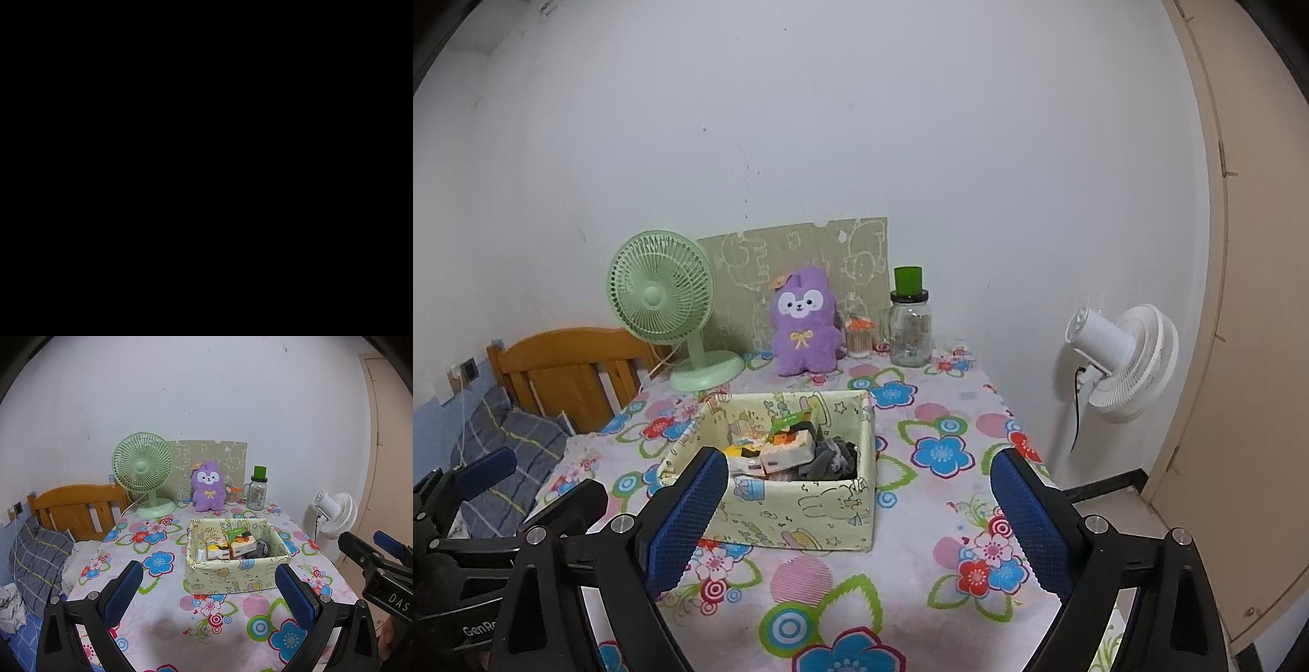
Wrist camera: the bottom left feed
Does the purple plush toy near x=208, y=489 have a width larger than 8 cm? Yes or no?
yes
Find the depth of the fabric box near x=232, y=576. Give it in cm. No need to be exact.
26
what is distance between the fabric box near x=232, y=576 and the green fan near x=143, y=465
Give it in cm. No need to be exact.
41
